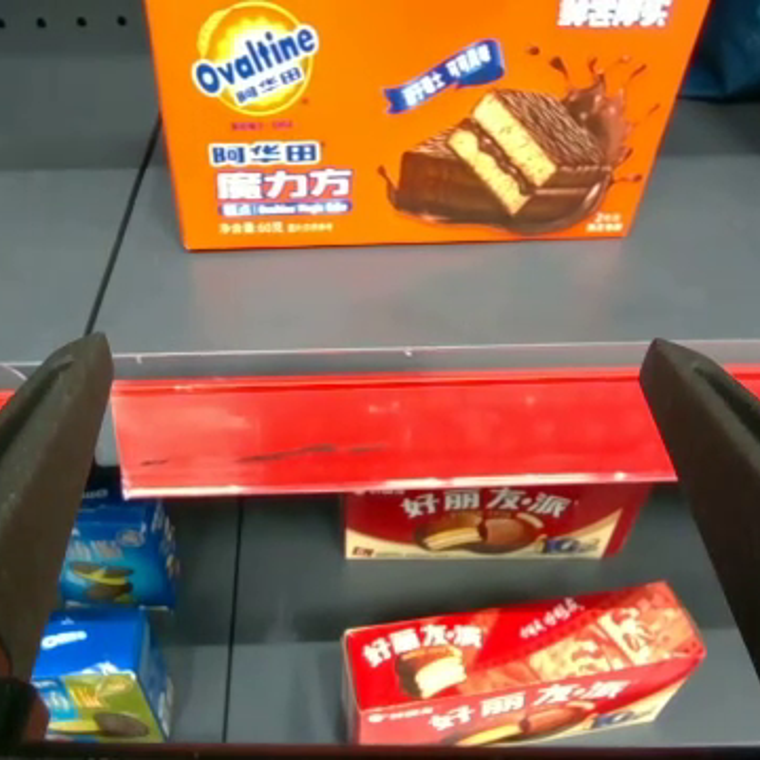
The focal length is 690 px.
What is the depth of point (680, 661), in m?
0.45
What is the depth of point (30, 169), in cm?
30.8
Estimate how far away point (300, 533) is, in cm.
63.4
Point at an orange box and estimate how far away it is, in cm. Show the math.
Pixel: (410, 117)
Edge pixels: (163, 125), (666, 125)
Apparent span = 666 - 163 = 503 px
Physical span ≈ 16.8 cm
Depth = focal length · physical span / apparent span = 690 · 16.8 / 503 = 23.0 cm
